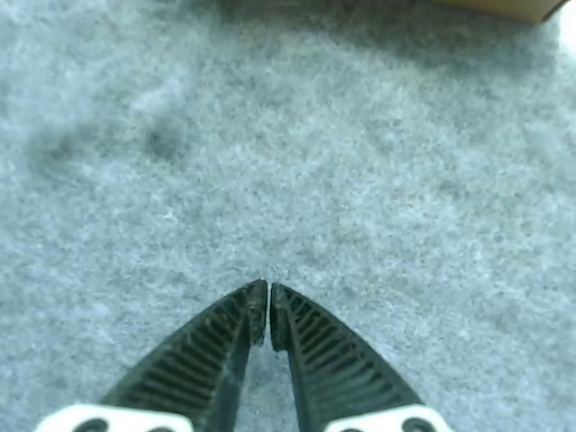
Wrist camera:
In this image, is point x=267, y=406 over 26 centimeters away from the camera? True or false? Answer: false
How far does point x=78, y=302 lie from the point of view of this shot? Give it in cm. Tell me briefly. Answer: From where the picture was taken, point x=78, y=302 is about 13 centimeters away.
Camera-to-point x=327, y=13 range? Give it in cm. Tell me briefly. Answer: From the viewpoint of this photo, point x=327, y=13 is 15 centimeters away.
